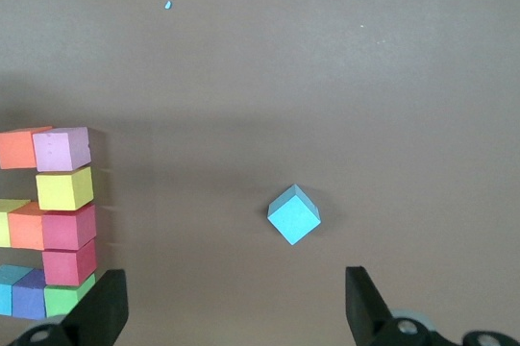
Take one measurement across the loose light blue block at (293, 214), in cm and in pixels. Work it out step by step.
True size ~ 7.5 cm
Edges: (278, 196), (309, 232)
Size in the image = sqrt((309 - 278)**2 + (232 - 196)**2) = 48 px
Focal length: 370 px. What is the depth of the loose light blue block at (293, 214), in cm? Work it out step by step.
Distance = focal length * true size / size in the image = 370 * 7.5 / 48 = 57.8 cm
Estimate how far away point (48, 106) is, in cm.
63.7
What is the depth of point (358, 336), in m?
0.130
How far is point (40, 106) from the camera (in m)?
0.638
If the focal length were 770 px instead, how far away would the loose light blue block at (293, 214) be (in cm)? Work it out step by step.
Distance = focal length * true size / size in the image = 770 * 7.5 / 48 = 120.3 cm
